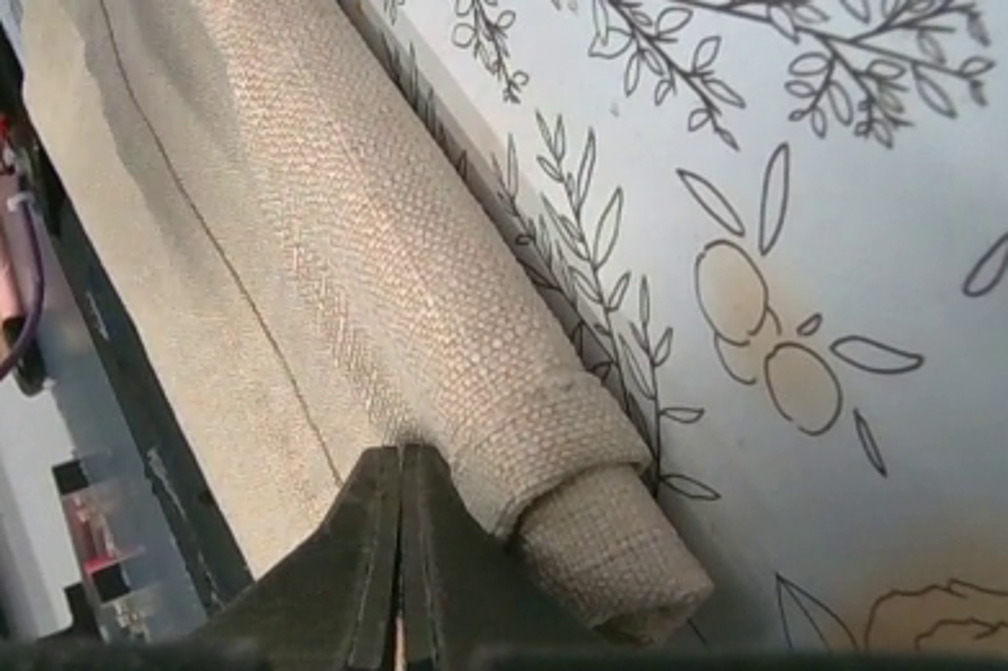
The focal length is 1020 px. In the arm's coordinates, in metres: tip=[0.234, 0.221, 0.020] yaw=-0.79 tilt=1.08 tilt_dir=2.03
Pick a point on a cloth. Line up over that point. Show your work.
Cloth: pixel (323, 295)
Going straight down, the gripper lands at: (457, 449)
Error right in the picture ≈ -0.009 m
Error up in the picture ≈ 0.028 m
Picture right, in the arm's axes = (cos(yaw), sin(yaw)) = (cos(-0.79), sin(-0.79)) = (0.704, -0.710)
Picture up, in the arm's axes = (-sin(yaw), cos(yaw)) = (0.710, 0.704)
Move = error right × picture right + error up × picture up = -0.009 × (0.704, -0.710) + 0.028 × (0.710, 0.704) = (0.014, 0.026) m
Goal = tip + move = (0.234, 0.221) + (0.014, 0.026) = (0.248, 0.247) m
Distance to move = √(0.014² + 0.026²) = 0.030 m
Lined up to begin with (within 0.02 m)? 0.030 ≥ 0.02, so no
